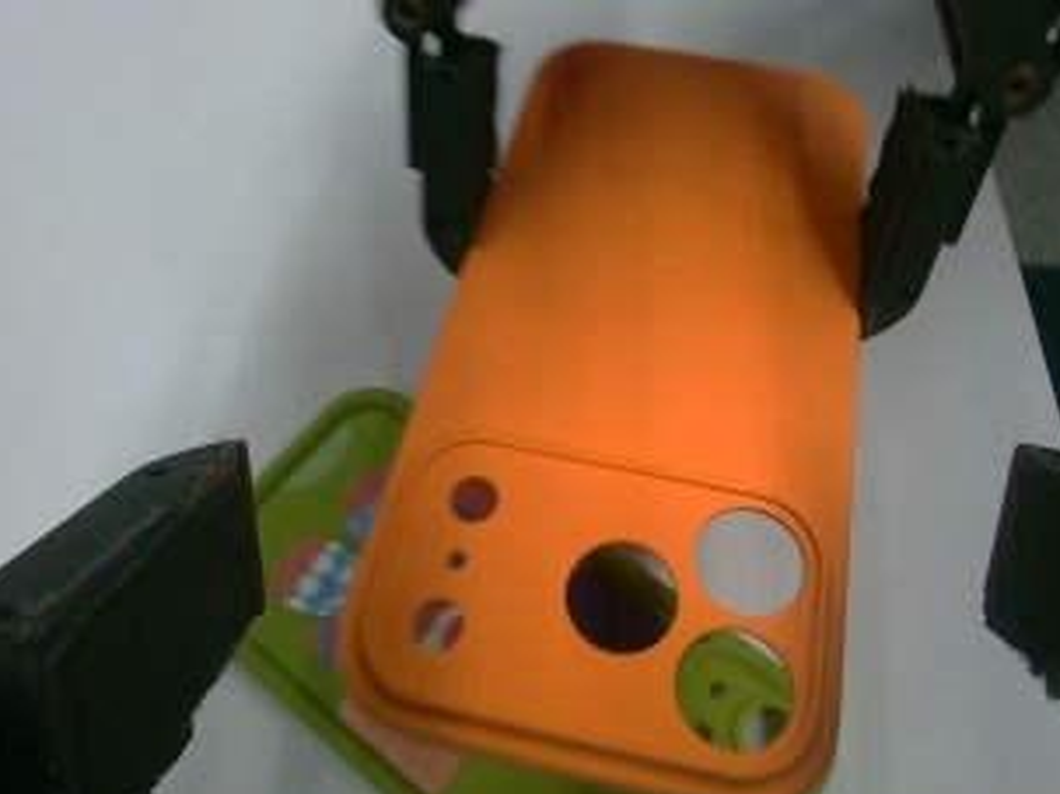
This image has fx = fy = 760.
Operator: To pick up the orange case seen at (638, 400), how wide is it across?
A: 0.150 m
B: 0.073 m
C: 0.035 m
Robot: B
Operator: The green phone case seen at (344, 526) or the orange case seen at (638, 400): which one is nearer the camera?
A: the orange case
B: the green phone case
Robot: A
